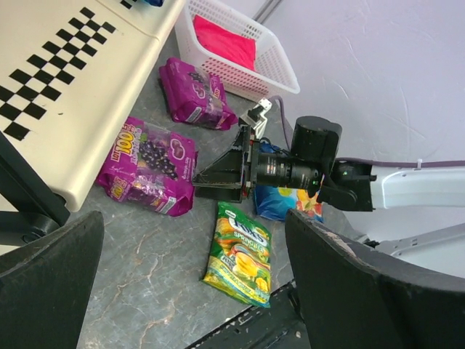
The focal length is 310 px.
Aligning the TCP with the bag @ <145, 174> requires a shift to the left.
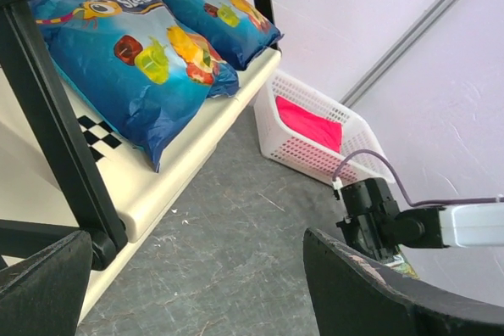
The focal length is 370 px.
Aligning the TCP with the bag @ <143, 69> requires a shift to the left.
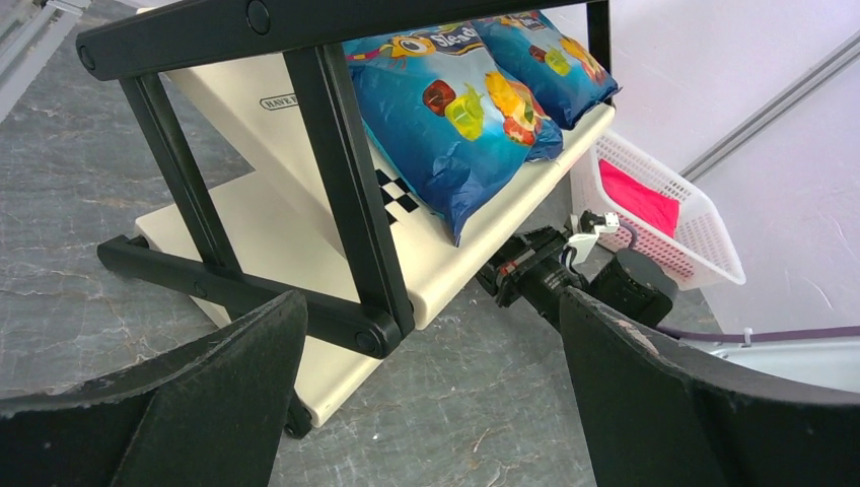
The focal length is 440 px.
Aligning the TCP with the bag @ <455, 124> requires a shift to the right.
